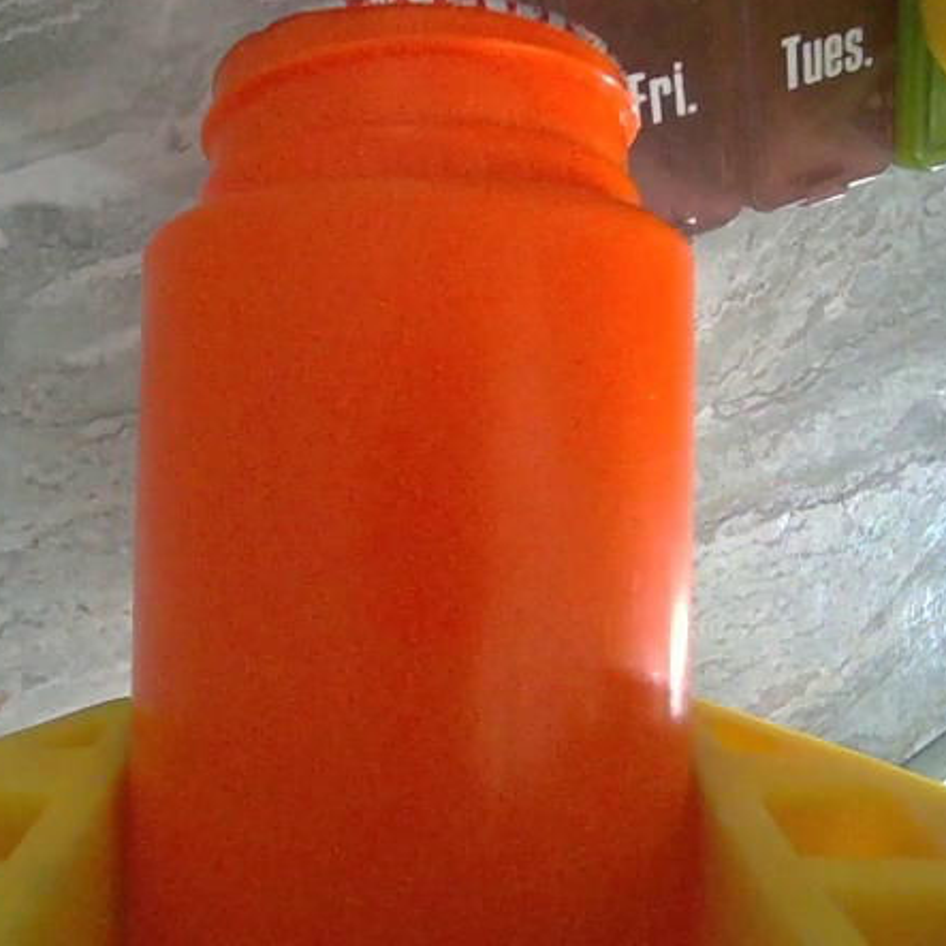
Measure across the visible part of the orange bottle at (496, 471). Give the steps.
Physical size ≈ 4.7 cm
Edge pixels: (139, 471), (692, 471)
Size in the image = 692 - 139 = 553 px
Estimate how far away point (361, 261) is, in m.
0.06
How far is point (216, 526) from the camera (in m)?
0.06
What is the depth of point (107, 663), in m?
0.14
